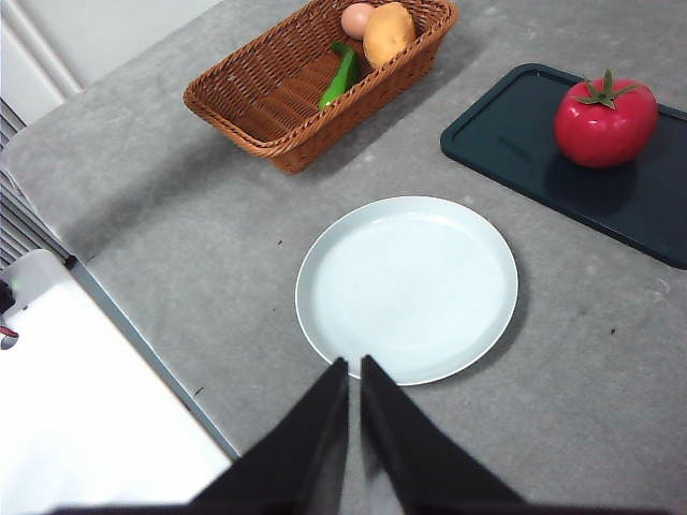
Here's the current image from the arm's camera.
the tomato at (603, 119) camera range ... 39.8 cm
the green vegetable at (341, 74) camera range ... 54.5 cm
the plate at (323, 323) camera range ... 40.9 cm
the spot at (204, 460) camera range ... 36.9 cm
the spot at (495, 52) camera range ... 58.0 cm
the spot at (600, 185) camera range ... 43.3 cm
